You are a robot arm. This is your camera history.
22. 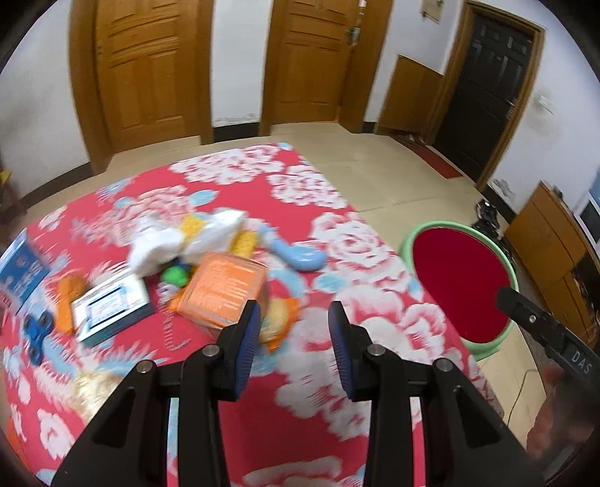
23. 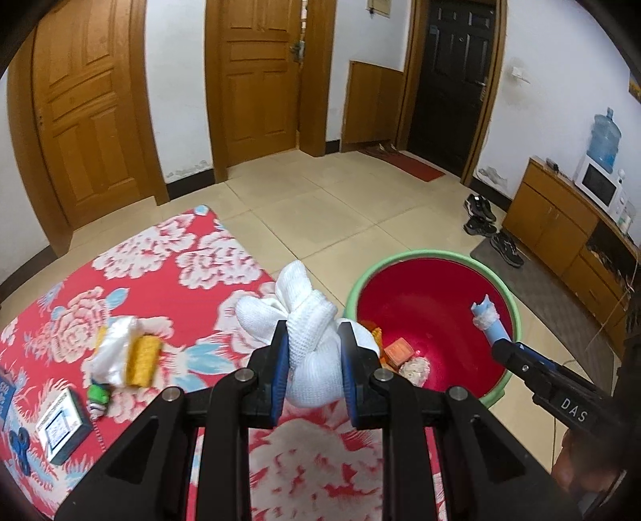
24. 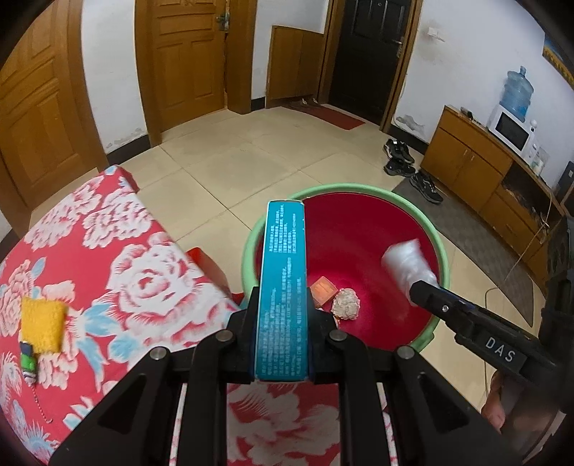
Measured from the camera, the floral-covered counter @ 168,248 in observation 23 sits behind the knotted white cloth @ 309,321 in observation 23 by 0.19 m.
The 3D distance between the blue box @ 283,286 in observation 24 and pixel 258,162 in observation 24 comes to 1.28 m.
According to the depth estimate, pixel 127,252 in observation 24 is 0.18 m from the camera.
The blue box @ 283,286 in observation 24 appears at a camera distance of 0.09 m.
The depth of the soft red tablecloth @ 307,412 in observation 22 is 0.14 m.
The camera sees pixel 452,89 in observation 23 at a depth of 1.61 m.
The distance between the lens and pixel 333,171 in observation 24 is 1.27 m.
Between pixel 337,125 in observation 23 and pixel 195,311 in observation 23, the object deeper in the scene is pixel 337,125 in observation 23.
